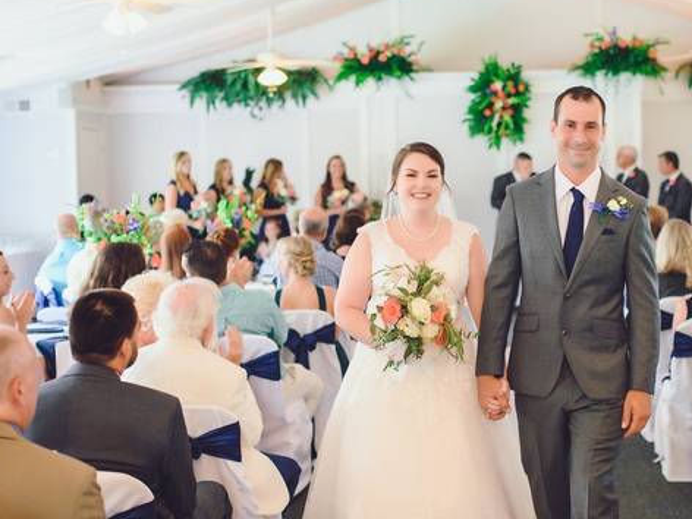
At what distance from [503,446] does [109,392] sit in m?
1.72

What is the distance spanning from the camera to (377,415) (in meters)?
4.23

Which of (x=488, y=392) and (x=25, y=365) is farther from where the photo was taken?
(x=488, y=392)

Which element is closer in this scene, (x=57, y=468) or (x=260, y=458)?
(x=57, y=468)

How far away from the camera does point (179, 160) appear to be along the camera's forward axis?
1291 centimetres

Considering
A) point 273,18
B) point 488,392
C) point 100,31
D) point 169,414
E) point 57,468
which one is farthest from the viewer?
point 273,18

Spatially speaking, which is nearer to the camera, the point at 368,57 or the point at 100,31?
the point at 100,31

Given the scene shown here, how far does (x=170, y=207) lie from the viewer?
40.6 ft

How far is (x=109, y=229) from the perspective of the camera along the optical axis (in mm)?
8477

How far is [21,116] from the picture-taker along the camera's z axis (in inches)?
595

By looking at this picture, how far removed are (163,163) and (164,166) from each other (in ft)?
0.15

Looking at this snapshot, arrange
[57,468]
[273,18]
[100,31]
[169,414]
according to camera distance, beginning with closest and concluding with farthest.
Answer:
1. [57,468]
2. [169,414]
3. [100,31]
4. [273,18]

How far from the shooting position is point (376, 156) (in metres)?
14.9

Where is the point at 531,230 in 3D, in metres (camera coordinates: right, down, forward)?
(0.63, -0.10, 3.78)

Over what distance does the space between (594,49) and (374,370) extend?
10.6 metres

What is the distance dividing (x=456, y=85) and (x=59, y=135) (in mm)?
5222

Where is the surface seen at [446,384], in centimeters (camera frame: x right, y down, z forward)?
(38, 47, 420)

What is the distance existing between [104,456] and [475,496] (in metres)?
1.48

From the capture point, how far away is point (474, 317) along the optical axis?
4.43m

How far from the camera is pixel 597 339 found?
3.66m

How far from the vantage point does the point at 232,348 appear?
4718 mm

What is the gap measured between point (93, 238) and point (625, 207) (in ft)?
17.9

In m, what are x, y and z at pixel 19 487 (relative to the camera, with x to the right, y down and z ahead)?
(-0.73, 0.51, 2.63)
